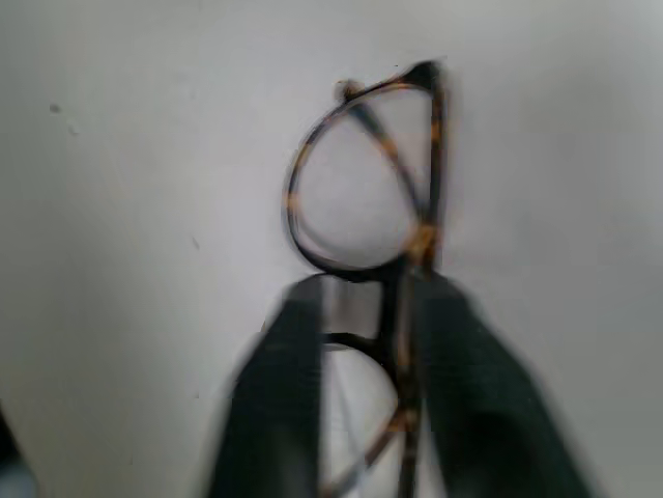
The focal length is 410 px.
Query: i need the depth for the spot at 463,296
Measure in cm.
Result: 8 centimeters.
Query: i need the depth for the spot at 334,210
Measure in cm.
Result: 11 centimeters.
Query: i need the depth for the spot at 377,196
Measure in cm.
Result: 11 centimeters.
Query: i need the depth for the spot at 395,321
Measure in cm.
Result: 10 centimeters.
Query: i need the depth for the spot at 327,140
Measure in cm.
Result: 11 centimeters.
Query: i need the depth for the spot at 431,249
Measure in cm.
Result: 10 centimeters.
